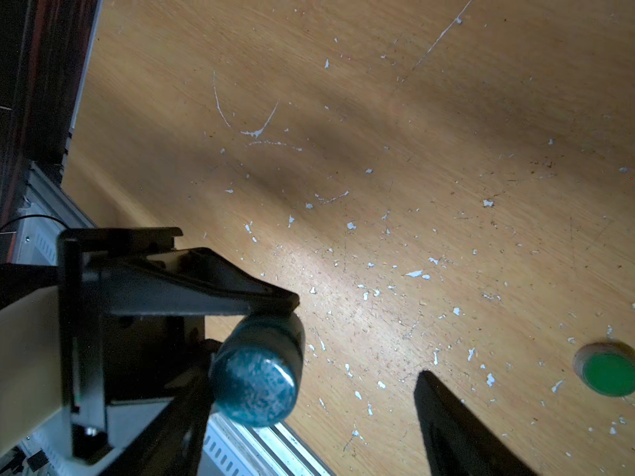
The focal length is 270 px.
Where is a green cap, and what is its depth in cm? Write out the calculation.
Pixel: (612, 377)
Endpoints: (607, 395), (615, 352)
Apparent size = sqrt((615 - 607)^2 + (395 - 352)^2) = 44 px
True size ≈ 3.0 cm
Depth = focal length * true size / apparent size = 270 * 3.0 / 44 = 18.4 cm
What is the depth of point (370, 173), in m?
0.256
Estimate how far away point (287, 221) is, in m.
0.295
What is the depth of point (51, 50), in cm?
42.9
